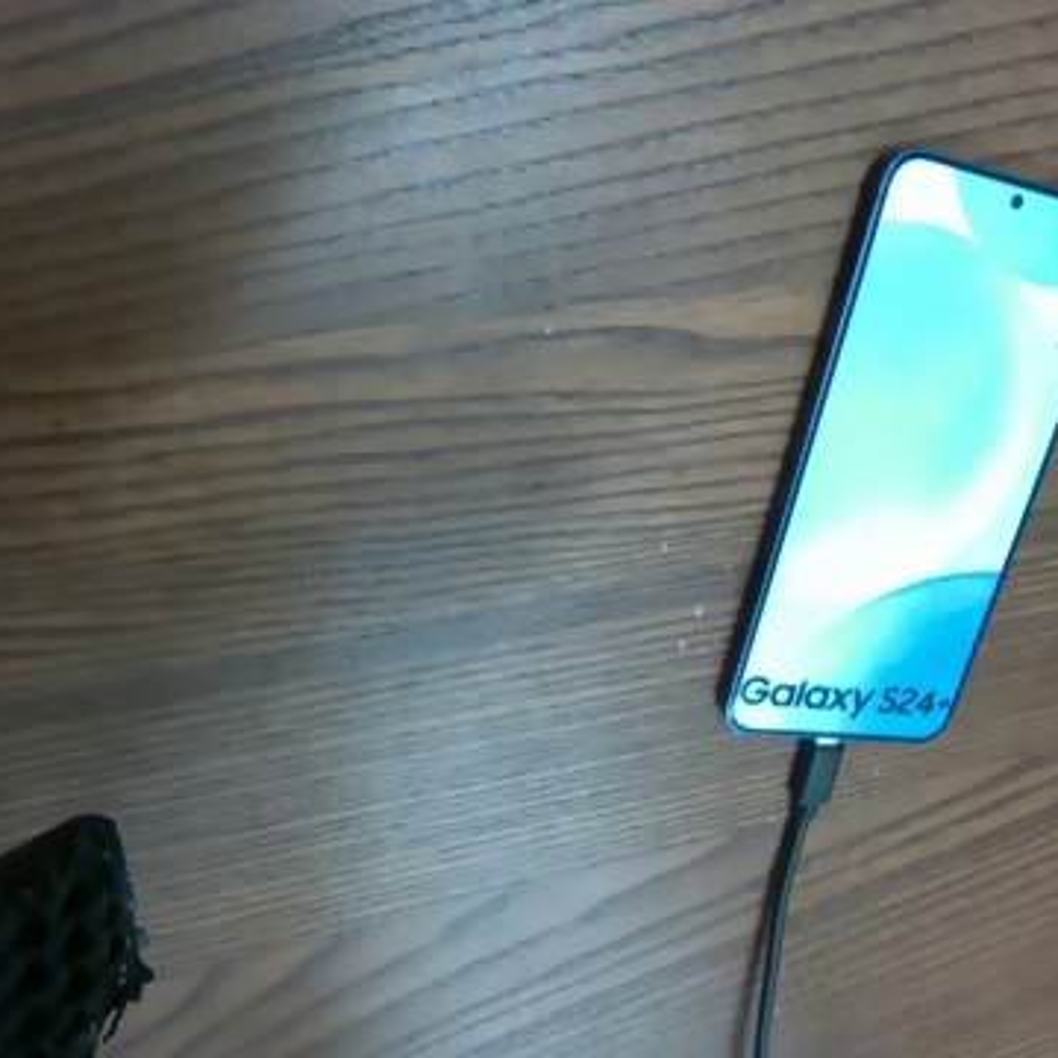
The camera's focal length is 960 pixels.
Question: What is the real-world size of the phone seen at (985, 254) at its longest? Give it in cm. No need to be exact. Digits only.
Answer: 16

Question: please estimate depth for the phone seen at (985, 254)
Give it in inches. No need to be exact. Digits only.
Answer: 9

